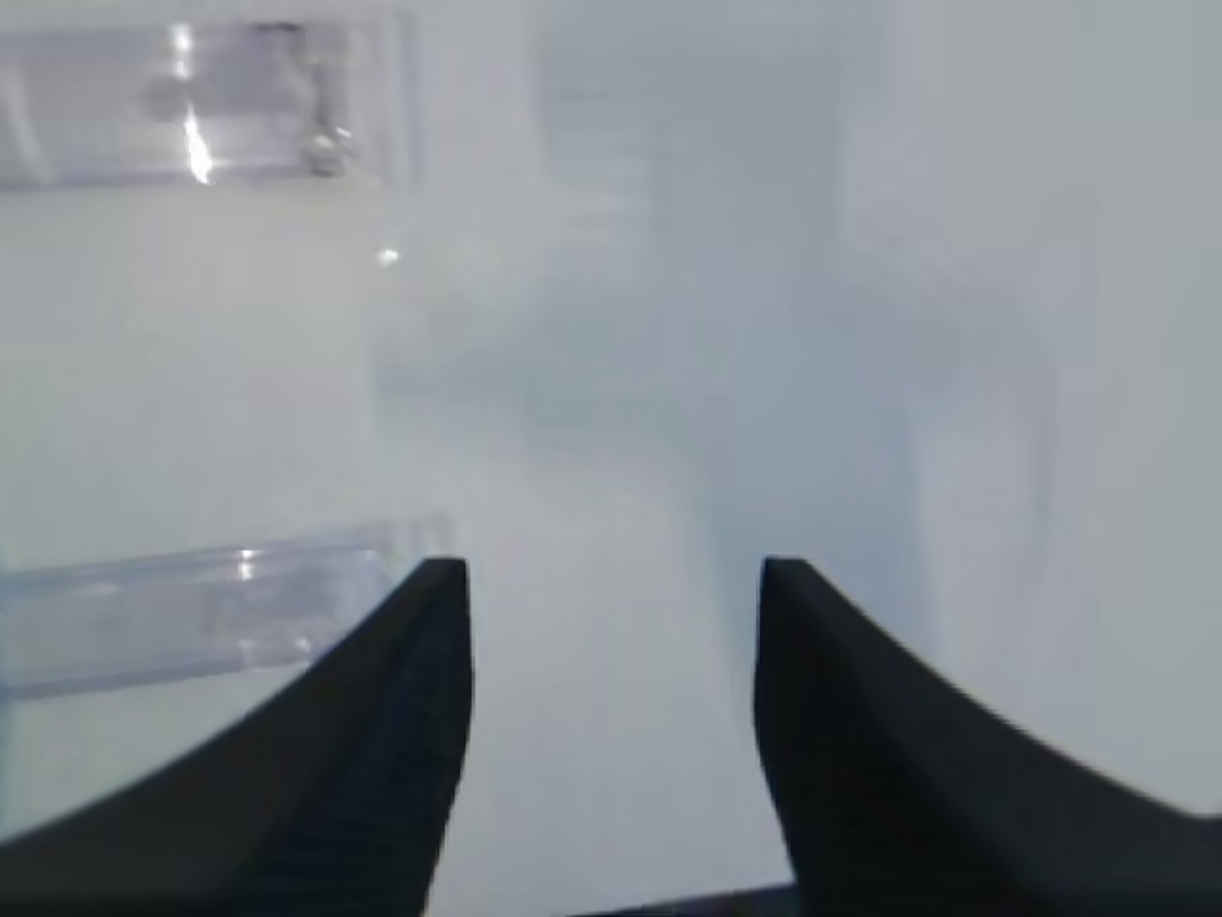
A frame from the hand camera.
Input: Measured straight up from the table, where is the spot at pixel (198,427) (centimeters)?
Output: roughly 0.0 cm
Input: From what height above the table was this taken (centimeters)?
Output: roughly 23.1 cm
